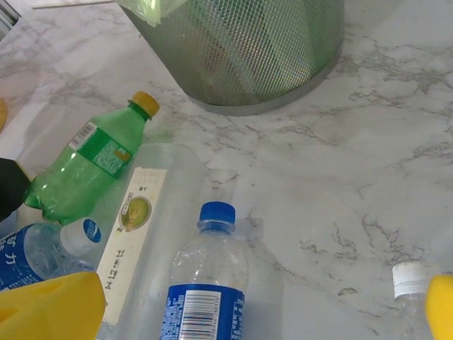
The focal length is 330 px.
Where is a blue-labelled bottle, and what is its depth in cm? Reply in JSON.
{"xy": [205, 296], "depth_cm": 22.2}
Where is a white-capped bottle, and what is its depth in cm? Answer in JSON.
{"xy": [406, 282], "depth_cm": 21.4}
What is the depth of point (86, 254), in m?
0.29
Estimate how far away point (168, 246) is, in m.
0.27
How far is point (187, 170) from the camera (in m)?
0.30
